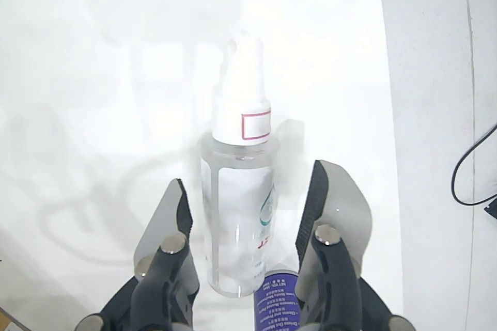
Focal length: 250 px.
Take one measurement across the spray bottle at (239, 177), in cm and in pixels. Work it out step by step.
Real size ≈ 13.5 cm
Endpoints: (239, 35), (239, 296)
Size in pixels = 296 - 35 = 261 px
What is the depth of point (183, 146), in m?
0.140
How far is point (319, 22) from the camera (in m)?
0.111
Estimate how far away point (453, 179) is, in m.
0.810
